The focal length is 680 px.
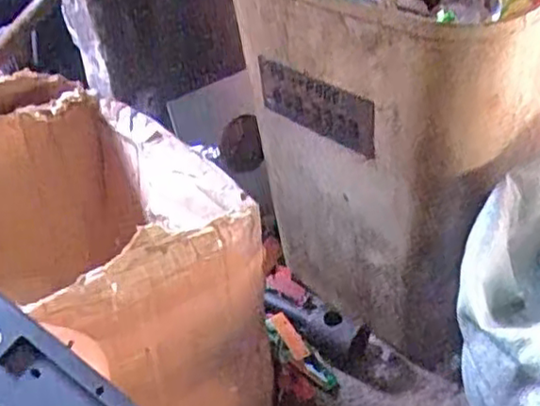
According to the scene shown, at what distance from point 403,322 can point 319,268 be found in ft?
0.423

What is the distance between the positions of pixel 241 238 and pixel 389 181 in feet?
0.704

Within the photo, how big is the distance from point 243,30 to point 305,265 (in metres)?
0.324

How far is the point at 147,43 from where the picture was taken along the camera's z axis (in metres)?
0.903

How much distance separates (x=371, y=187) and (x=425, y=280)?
14.2cm

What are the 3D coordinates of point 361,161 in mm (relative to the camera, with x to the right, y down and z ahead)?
(100, -45, 745)

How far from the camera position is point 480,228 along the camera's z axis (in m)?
0.628

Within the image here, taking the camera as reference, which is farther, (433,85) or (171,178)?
(171,178)

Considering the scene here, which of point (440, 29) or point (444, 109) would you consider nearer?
point (440, 29)

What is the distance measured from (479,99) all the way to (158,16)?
422 mm

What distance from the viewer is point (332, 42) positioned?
0.645 m

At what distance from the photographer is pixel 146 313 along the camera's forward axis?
1.902 feet

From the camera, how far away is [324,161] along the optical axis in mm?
790

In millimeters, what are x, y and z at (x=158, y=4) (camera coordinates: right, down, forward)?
(-134, -239, 809)

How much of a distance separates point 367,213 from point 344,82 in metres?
0.182

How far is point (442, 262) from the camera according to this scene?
2.579 ft

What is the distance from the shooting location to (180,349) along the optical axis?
636 millimetres

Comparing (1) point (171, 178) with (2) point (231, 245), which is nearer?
(2) point (231, 245)

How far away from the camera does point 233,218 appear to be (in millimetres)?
589

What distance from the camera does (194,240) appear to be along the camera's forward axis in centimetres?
57.0

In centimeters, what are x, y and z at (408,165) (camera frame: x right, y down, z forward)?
(14.4, -3.9, 70.6)

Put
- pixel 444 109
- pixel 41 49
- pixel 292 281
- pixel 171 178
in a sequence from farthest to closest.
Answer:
1. pixel 41 49
2. pixel 292 281
3. pixel 171 178
4. pixel 444 109

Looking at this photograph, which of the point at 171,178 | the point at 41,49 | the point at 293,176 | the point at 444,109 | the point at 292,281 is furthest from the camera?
the point at 41,49
